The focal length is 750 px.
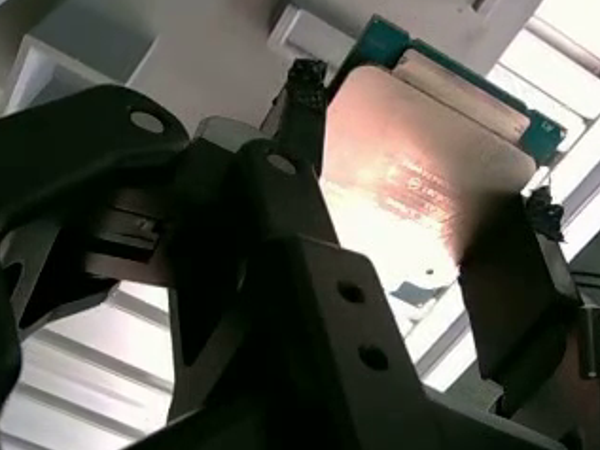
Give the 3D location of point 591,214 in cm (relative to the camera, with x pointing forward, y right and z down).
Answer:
(30.5, 12.1, -0.4)

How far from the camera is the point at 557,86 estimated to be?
27.7cm

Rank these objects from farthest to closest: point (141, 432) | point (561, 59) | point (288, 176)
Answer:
1. point (141, 432)
2. point (561, 59)
3. point (288, 176)

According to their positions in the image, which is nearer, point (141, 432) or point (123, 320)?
point (123, 320)

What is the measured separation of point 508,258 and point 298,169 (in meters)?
0.052

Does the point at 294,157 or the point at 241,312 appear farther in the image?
the point at 294,157

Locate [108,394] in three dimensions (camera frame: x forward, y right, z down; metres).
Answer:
(0.383, -0.095, 0.085)

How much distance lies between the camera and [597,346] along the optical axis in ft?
0.352

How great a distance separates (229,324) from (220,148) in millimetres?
34

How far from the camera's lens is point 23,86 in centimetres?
24.5

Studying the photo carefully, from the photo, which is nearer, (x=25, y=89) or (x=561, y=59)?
(x=25, y=89)

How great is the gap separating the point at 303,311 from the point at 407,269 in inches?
3.12

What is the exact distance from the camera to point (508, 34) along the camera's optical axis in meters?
0.260

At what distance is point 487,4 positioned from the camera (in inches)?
9.56

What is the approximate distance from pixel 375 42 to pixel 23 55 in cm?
14.4

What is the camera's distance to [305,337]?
0.079m

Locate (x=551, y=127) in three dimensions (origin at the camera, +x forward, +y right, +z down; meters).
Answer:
(0.139, 0.048, -0.018)

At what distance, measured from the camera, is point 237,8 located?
0.263m

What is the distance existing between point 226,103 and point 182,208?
0.182 metres

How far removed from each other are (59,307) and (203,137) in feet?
0.111

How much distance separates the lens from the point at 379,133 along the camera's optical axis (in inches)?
5.51

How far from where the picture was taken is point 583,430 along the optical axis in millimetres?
93

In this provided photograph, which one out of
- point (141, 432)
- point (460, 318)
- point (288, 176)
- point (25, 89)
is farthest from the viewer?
point (141, 432)
